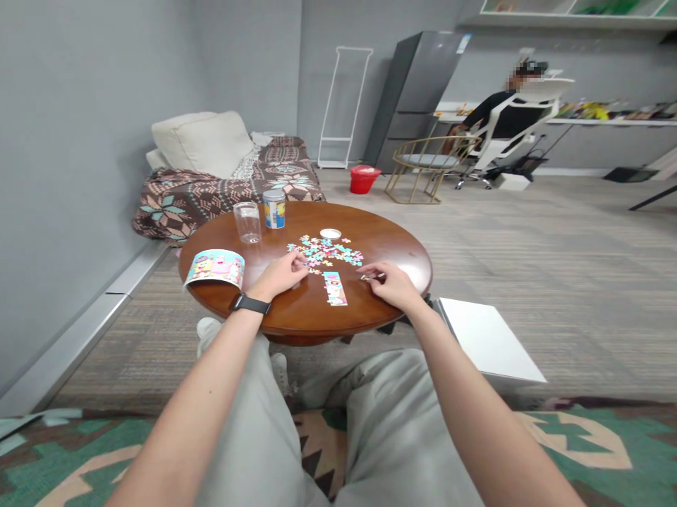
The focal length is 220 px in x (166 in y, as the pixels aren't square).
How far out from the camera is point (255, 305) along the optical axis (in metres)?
0.32

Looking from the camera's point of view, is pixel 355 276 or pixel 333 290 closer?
pixel 333 290

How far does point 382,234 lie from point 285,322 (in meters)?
0.41

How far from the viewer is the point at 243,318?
29.7cm

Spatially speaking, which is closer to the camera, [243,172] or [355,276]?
[355,276]

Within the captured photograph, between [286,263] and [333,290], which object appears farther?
[333,290]

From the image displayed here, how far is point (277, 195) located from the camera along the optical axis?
0.52 metres

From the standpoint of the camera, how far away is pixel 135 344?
2.348 feet

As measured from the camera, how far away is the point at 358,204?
2193 millimetres

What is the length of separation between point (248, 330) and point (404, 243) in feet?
1.53

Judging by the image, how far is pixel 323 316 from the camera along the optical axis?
1.216ft

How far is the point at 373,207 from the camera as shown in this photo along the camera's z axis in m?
2.20

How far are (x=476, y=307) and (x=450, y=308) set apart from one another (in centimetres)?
10.9

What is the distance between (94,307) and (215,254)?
0.94 m

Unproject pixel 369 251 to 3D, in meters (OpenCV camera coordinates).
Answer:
(0.070, -0.006, 0.552)

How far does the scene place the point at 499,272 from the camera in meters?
1.57

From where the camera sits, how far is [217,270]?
0.36 meters

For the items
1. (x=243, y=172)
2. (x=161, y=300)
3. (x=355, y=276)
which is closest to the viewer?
(x=355, y=276)

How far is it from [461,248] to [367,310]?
157.0cm

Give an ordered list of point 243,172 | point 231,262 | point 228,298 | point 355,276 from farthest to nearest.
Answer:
point 243,172
point 355,276
point 231,262
point 228,298

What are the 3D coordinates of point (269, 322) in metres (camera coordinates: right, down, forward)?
(-0.116, 0.155, 0.352)

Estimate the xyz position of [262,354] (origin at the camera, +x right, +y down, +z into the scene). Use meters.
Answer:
(-0.136, 0.244, 0.376)

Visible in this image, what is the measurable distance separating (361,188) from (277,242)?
6.547ft
